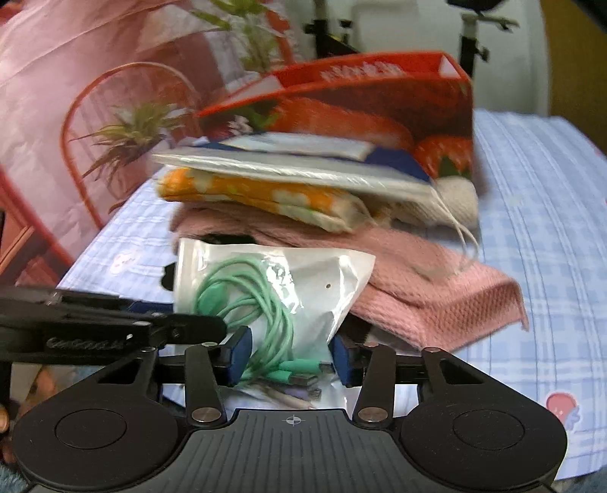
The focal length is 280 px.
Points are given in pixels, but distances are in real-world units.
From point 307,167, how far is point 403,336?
10.2 centimetres

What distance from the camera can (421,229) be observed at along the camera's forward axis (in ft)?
0.763

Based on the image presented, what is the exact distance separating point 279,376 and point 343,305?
0.048 m

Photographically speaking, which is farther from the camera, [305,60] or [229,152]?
[305,60]

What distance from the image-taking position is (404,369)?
0.261 ft

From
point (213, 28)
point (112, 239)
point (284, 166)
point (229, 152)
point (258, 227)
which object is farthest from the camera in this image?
point (213, 28)

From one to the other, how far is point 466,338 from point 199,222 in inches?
8.39

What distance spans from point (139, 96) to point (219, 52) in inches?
11.53

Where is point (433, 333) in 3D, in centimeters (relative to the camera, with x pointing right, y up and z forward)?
(8.1, -3.9, 14.2)

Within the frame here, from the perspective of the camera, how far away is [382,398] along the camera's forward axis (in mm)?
62

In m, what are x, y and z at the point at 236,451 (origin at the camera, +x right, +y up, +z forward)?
(-0.011, -0.036, 0.046)

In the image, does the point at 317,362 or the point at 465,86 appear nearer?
the point at 317,362

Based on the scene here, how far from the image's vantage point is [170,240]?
1.170 feet

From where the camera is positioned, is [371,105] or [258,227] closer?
[258,227]

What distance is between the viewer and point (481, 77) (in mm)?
786

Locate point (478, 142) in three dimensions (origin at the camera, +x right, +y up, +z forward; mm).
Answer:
(270, 176, 311)

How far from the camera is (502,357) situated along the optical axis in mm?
133

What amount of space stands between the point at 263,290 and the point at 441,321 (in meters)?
0.101

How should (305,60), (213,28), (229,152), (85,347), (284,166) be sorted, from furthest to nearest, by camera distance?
(305,60) > (213,28) > (229,152) > (284,166) > (85,347)

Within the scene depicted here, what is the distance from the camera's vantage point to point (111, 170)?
56.6cm

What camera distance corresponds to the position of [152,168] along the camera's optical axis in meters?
0.647

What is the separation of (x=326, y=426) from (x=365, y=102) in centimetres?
25.0

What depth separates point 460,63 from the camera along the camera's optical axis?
2.073ft
